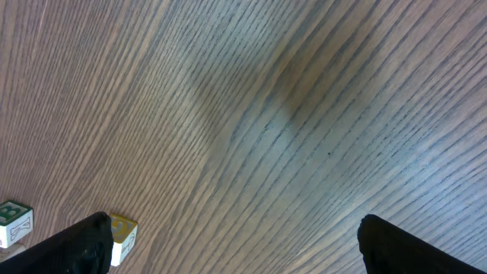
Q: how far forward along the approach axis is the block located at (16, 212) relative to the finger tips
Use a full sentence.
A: In the pointing direction, the distance still to close between the jaws and the block located at (16, 212) is 12.7 cm.
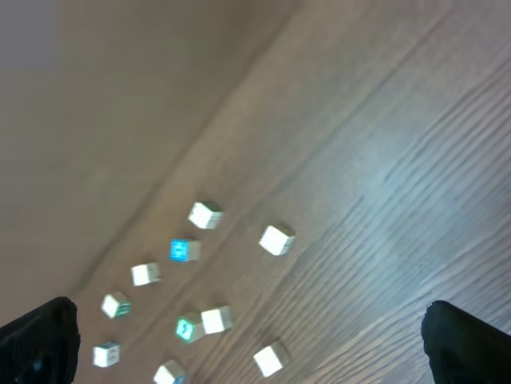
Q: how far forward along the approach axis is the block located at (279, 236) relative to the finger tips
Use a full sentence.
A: In the pointing direction, the distance still to close between the jaws and the block located at (279, 236) is 31.5 cm.
